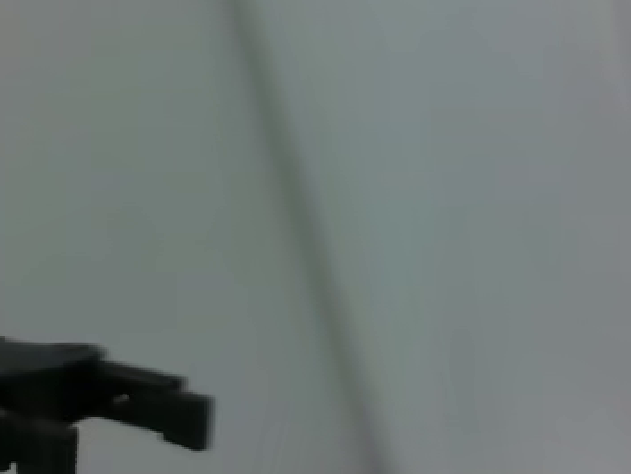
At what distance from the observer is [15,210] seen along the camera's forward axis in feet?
2.845

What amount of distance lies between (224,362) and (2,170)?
25.1cm

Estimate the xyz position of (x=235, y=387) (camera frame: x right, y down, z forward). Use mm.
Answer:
(-71, 132, 947)

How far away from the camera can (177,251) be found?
3.056 ft

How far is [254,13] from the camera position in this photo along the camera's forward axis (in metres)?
0.938

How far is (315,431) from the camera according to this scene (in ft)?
3.213

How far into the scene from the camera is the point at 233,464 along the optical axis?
3.081ft

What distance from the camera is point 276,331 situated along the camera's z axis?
0.970m

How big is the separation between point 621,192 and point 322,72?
0.286 meters

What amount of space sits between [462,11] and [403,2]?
2.27 inches

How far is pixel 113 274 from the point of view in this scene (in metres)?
0.902

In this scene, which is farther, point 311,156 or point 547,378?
point 311,156

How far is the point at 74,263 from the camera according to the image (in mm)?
887

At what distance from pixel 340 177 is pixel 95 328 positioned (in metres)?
0.239

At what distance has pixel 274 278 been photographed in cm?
97.3

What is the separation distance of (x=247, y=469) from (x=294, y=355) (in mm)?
110

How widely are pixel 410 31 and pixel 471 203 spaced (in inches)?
5.23

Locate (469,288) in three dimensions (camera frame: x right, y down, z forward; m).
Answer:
(0.112, 0.038, 0.801)

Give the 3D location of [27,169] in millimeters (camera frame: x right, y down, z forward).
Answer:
(-235, -56, 875)

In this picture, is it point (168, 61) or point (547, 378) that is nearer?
point (547, 378)
